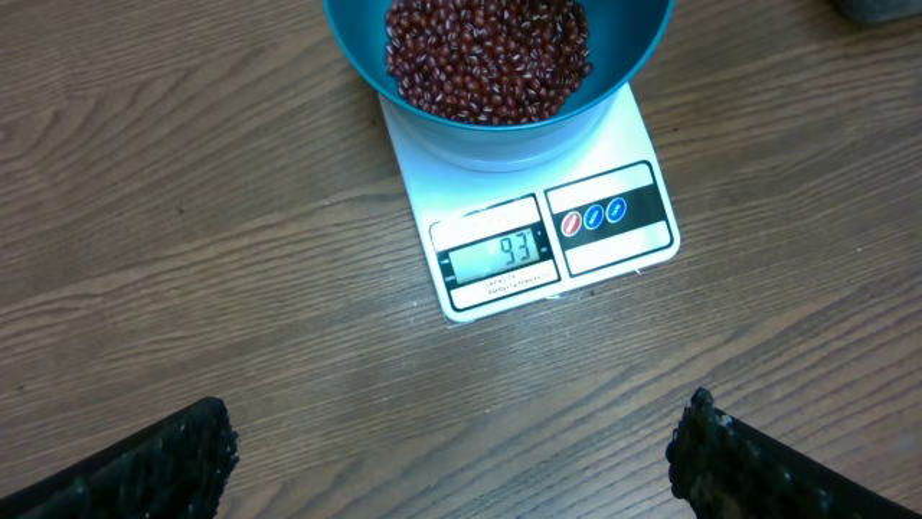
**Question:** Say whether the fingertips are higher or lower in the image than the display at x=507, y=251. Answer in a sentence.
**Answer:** The fingertips are lower in the image.

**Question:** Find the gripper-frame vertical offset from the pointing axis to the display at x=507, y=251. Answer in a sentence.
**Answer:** In the gripper's own frame, the vertical correction needed to align with the display at x=507, y=251 is 1.9 inches down.

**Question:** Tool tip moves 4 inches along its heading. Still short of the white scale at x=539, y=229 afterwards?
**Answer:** Yep.

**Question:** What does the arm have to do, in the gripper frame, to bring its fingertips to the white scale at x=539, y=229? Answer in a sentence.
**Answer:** The hand-frame displacement from the fingertips to the white scale at x=539, y=229 is 1.9 inches to the right, 1.4 inches down and 7.6 inches forward.

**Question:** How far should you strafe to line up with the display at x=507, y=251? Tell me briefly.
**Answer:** Something like 1.1 inches to the right.

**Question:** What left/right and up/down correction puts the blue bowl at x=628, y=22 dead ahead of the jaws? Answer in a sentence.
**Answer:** Move the gripper 3.5 inches to the right and 3.0 inches up.

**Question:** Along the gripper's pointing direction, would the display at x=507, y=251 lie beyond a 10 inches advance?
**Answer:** Nope.

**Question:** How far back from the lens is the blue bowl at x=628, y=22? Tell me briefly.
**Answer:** About 9.7 inches from the camera.

